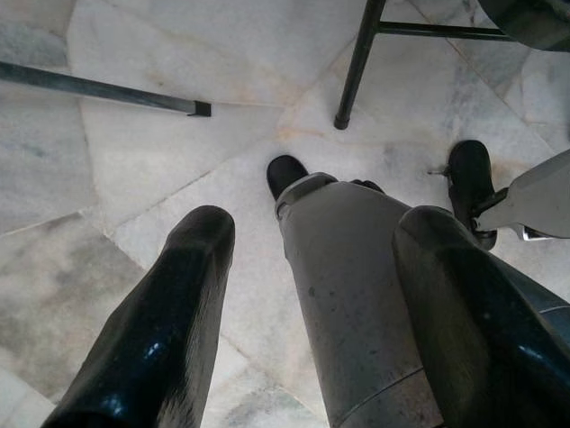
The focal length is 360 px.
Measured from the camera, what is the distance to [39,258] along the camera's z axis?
56.6 cm

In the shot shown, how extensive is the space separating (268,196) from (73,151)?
308 millimetres

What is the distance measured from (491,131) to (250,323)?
1.648ft

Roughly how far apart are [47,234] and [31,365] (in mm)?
215

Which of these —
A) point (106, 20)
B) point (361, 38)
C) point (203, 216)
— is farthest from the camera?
point (106, 20)

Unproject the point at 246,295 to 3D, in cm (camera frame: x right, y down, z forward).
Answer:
(-6.2, 13.1, 58.5)

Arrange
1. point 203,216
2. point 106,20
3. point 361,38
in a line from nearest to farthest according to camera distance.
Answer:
point 203,216
point 361,38
point 106,20

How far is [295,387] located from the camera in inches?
23.88

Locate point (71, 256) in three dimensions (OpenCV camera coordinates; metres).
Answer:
(-0.337, 0.067, 0.568)

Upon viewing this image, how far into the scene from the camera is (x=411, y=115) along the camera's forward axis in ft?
1.875

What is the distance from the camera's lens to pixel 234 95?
55.8 cm

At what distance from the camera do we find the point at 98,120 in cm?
54.9

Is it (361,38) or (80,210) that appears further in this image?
(80,210)

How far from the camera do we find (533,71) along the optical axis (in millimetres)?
572

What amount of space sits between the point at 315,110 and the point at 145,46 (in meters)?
0.277

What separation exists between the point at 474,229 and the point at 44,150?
2.148ft

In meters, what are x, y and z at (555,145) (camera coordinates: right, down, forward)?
(0.445, -0.113, 0.586)

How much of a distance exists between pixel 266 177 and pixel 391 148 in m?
0.206

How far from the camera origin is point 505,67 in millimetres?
569

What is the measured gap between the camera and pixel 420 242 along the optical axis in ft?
0.268

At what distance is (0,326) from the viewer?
0.573 m

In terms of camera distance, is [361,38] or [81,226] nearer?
[361,38]

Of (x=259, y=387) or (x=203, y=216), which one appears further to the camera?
(x=259, y=387)
